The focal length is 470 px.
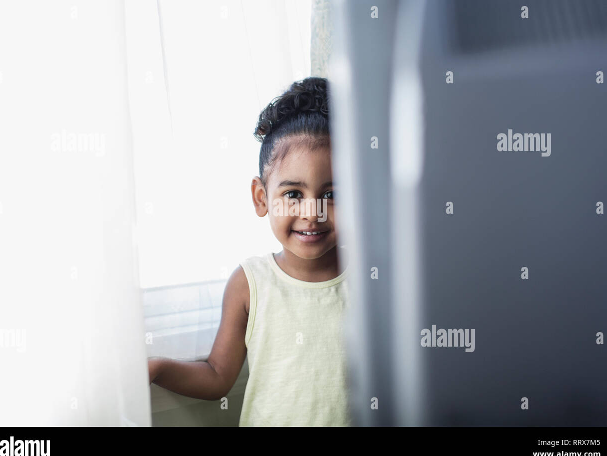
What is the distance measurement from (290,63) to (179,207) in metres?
0.37

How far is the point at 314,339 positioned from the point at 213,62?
0.57 metres

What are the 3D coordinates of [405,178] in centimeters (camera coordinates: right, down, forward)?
(17, -8, 78)

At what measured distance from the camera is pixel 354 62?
2.48ft

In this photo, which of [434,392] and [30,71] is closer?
[30,71]

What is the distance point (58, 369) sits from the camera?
0.66 m

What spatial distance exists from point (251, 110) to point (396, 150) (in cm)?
31

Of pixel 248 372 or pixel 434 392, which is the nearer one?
pixel 434 392

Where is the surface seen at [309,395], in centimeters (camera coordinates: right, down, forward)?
(1, 32, 91)

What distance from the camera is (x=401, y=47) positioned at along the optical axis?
76 cm

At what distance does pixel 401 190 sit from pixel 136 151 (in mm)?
460

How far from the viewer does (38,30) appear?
25.8 inches

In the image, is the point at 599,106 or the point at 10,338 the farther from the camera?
the point at 599,106

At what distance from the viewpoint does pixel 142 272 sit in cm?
85

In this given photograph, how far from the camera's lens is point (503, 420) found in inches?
32.3

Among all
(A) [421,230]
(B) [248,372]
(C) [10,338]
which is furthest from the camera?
(B) [248,372]

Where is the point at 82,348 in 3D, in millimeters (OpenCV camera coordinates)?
(-315, 171, 669)

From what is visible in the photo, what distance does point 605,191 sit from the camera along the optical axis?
2.72 ft

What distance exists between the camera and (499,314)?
32.3 inches

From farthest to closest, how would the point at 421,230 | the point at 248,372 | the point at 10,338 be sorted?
the point at 248,372 > the point at 421,230 > the point at 10,338

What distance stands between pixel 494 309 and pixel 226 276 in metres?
0.50

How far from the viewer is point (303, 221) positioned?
35.7 inches
